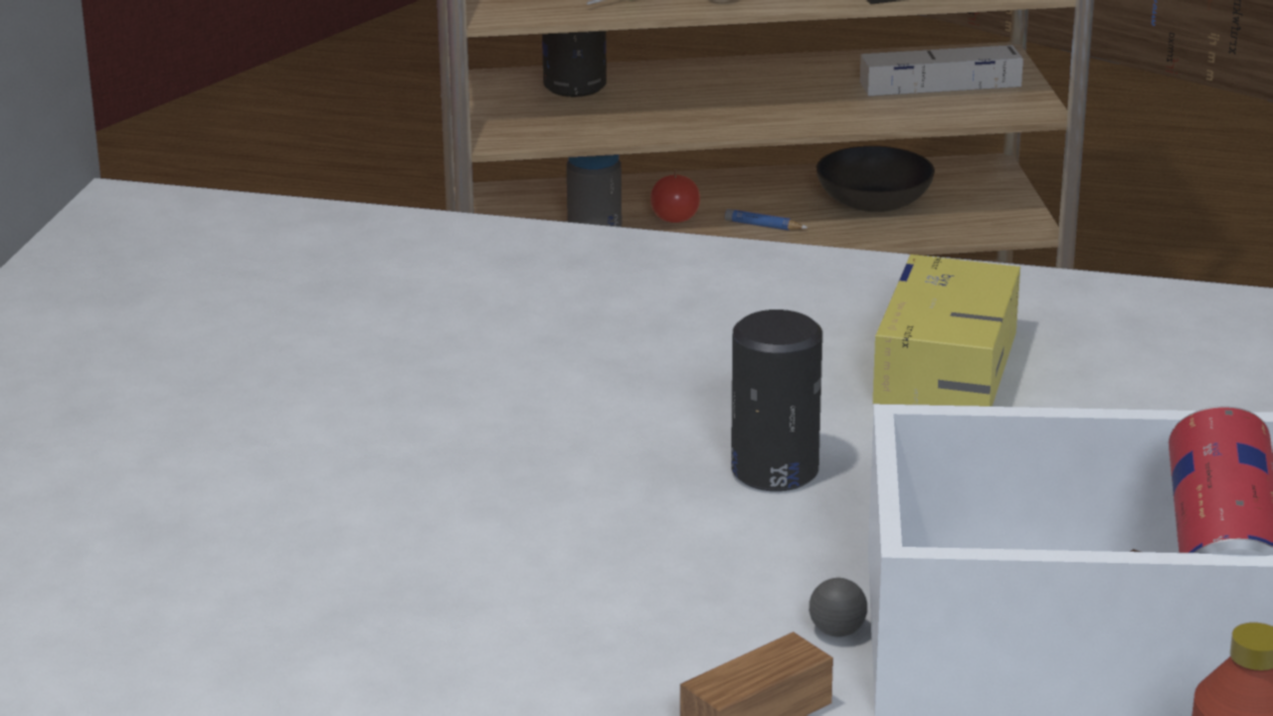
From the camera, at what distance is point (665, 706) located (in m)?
1.714

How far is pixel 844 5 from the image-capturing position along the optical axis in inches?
116.13

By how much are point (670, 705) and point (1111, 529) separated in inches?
13.83

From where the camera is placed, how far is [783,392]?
1914 millimetres

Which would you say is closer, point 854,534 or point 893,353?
point 854,534

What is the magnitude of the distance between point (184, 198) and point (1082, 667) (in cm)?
108.9

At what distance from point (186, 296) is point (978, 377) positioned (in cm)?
68.5

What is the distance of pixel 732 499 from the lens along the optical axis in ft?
6.389

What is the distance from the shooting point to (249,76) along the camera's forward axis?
441.8 centimetres

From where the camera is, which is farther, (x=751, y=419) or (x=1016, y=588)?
(x=751, y=419)

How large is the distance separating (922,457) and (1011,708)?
0.209m

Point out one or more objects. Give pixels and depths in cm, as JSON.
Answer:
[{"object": "can", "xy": [1222, 482], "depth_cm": 167.7}, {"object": "ball", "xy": [837, 607], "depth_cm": 176.1}]

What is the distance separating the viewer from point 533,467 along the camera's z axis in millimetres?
1991

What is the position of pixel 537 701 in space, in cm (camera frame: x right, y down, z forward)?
(-6.4, 22.3, 172.0)

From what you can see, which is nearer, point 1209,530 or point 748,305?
point 1209,530

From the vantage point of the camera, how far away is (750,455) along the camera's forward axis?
6.384 feet

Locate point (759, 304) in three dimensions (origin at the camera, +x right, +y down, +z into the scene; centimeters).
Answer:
(10.4, -4.5, 223.4)

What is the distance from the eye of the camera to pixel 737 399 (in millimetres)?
1937
